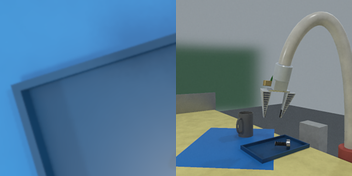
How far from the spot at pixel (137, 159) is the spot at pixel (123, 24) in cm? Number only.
9.9
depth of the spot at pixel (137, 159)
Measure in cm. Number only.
25.0
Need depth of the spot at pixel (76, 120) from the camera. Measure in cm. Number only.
26.3
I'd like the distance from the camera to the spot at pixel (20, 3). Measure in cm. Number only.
27.5
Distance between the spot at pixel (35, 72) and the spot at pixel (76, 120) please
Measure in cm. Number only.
4.8
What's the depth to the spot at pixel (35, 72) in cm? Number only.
27.4
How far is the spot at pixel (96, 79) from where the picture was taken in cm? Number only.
25.7
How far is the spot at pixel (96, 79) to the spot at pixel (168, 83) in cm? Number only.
5.3
